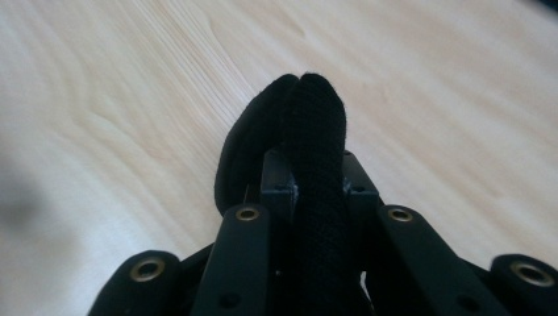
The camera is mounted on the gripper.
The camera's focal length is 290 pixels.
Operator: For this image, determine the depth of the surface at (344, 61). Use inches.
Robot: 8.5 inches
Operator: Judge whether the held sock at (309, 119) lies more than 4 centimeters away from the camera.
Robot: yes
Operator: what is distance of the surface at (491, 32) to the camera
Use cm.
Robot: 23.8 centimeters
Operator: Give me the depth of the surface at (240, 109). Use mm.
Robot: 194 millimeters
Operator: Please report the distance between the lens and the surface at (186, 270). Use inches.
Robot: 2.5 inches
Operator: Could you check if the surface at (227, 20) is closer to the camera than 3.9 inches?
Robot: no
